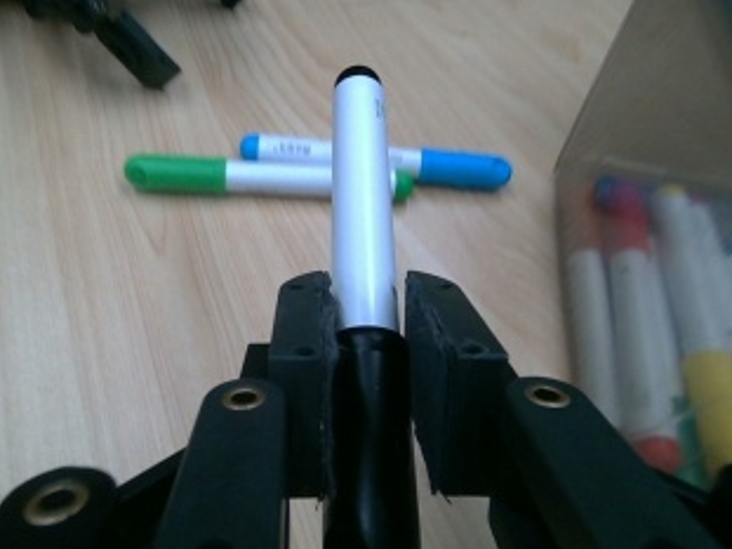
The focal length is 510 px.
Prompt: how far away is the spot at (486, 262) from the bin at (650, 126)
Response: distance from the bin at (650, 126) to the spot at (486, 262) is roughly 3.4 inches

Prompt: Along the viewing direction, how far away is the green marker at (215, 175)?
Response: In this image, the depth of the green marker at (215, 175) is roughly 9.1 inches.

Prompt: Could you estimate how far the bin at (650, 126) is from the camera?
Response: The distance between the camera and the bin at (650, 126) comes out to 7.4 inches.

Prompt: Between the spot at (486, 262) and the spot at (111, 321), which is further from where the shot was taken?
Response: Of the spot at (111, 321) and the spot at (486, 262), the one with the larger depth is the spot at (486, 262).

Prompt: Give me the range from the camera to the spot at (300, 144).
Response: From the look of it, the spot at (300, 144) is 9.8 inches from the camera.

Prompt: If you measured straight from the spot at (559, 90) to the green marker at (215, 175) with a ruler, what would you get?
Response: As the crow flies, the spot at (559, 90) to the green marker at (215, 175) is 8.9 inches.

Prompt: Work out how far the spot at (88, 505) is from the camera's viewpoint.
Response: In camera coordinates, the spot at (88, 505) has a depth of 2.1 inches.

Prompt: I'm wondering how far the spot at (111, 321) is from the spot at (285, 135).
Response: The direct distance between the spot at (285, 135) and the spot at (111, 321) works out to 5.2 inches.

